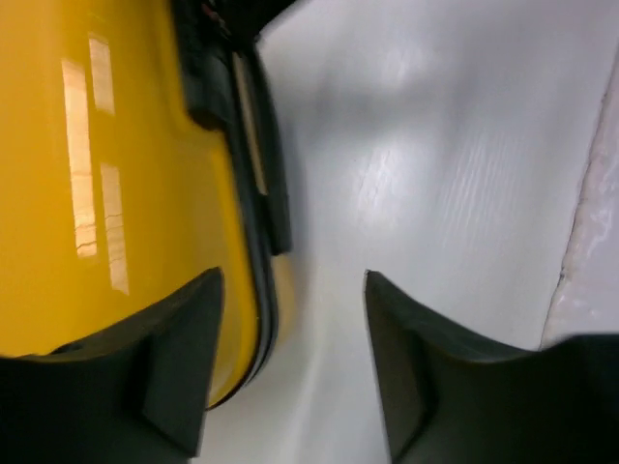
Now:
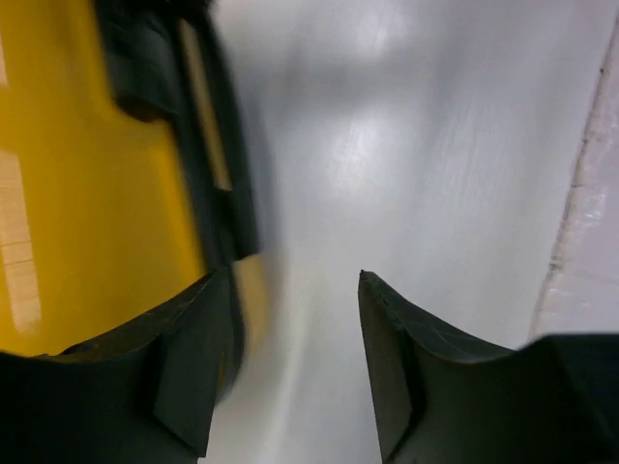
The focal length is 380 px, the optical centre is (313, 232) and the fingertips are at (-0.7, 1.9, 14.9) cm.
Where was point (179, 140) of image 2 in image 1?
[230, 149]
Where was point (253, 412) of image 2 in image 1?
[277, 408]
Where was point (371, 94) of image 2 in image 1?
[394, 119]
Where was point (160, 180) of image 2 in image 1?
[213, 180]
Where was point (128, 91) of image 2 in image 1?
[199, 104]
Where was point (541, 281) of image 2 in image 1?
[552, 290]
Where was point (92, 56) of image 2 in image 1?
[174, 79]
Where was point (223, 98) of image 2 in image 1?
[265, 118]
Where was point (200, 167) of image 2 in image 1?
[245, 172]
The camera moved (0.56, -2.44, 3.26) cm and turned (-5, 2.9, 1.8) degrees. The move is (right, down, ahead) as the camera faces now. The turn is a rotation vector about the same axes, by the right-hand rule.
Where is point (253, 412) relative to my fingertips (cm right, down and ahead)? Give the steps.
Same point in image 1: (277, 408)
Lens distortion: small
Corrected for the turn = (277, 408) rotated by (5, -2.9, -1.8) degrees = (264, 371)
Shift in y = 371 - 412 = -41 px
Pixels from centre = 371 - 232 = 139 px
Depth = (focal length · move down - pixels from centre · move ahead) / shift = (380 · (-2.44) - 139 · 3.26) / (-41) = (-927.2 - 453.14) / (-41) = -1380.34 / (-41) = 33.7 cm
Right of the camera = (x - centre x) · depth / focal length = (253 - 313) · 33.7 / 380 = -5.3 cm
Down from the camera = (y - centre y) · depth / focal length = (412 - 232) · 33.7 / 380 = 16.0 cm
From the fingertips = (right, down, depth) - fingertips = (-5.3, 16.0, 33.7) - (-0.7, 1.9, 14.9) = (-4.6, 14.1, 18.8) cm
Is that point where the fingertips would close? no
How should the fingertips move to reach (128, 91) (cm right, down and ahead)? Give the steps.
Same point in image 1: (199, 104)
Lens distortion: small
Corrected for the turn = (199, 104) rotated by (5, -2.9, -1.8) degrees = (169, 67)
Shift in x = 169 - 128 = 41 px
Pixels from centre = 169 - 313 = -144 px
Depth = (focal length · move right - pixels from centre · move ahead) / shift = (380 · 0.56 - (-144) · 3.26) / 41 = (212.8 - (-469.44)) / 41 = 682.24 / 41 = 16.6 cm
Right of the camera = (x - centre x) · depth / focal length = (128 - 313) · 16.6 / 380 = -8.1 cm
Down from the camera = (y - centre y) · depth / focal length = (91 - 232) · 16.6 / 380 = -6.2 cm
From the fingertips = (right, down, depth) - fingertips = (-8.1, -6.2, 16.6) - (-0.7, 1.9, 14.9) = (-7.4, -8.1, 1.7) cm
Is that point where the fingertips would close? no
